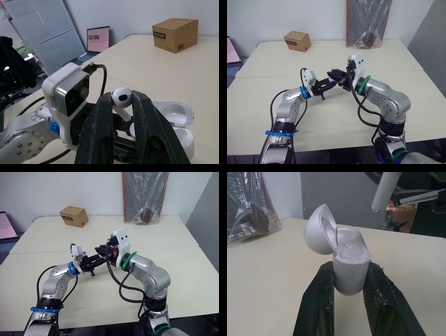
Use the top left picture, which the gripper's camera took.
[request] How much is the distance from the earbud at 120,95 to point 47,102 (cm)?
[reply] They're about 9 cm apart.
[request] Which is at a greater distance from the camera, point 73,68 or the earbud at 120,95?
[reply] That's point 73,68.
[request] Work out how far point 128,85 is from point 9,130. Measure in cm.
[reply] Close to 33 cm.
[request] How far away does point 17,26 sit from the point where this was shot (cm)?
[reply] The depth is 115 cm.
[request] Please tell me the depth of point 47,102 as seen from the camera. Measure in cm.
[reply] About 14 cm from the camera.
